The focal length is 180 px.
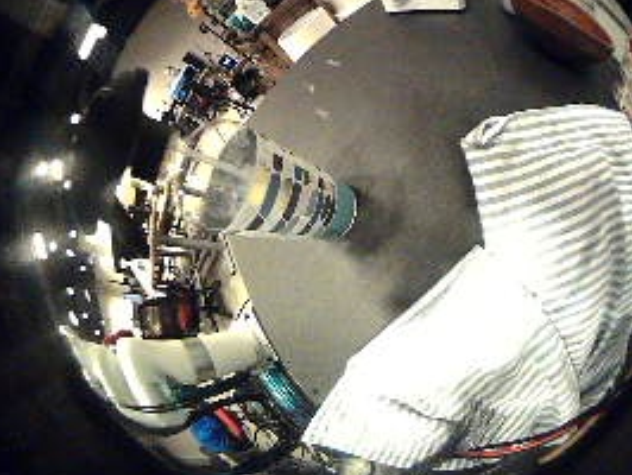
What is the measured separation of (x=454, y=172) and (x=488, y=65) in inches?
6.36

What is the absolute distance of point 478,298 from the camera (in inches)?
4.12

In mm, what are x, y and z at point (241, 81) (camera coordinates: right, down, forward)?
(-1269, -2169, 1982)

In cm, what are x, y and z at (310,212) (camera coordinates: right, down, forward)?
(-0.5, -1.8, 13.2)

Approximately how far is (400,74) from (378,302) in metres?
0.277

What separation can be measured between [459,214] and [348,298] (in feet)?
0.452

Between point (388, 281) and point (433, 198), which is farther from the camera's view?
point (388, 281)

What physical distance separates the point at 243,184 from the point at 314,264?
0.485ft

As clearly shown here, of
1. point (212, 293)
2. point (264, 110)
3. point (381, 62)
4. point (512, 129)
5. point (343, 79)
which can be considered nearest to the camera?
point (512, 129)

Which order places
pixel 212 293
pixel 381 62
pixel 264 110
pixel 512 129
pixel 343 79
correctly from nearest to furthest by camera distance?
pixel 512 129 < pixel 381 62 < pixel 343 79 < pixel 264 110 < pixel 212 293

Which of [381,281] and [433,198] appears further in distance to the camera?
[381,281]

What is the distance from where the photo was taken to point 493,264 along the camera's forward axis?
98 millimetres

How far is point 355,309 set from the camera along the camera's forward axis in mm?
183

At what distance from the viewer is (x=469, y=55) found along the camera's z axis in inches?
3.51

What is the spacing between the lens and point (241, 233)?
115mm

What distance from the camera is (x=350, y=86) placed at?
19.9cm

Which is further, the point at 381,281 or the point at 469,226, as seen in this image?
the point at 381,281

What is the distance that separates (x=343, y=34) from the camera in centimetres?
21.8

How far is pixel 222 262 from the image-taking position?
1990 mm

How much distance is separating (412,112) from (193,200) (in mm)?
213

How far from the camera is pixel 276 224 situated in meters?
0.118

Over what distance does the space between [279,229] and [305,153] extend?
0.161 m

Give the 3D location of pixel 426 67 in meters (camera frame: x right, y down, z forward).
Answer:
(0.128, -0.208, 0.128)
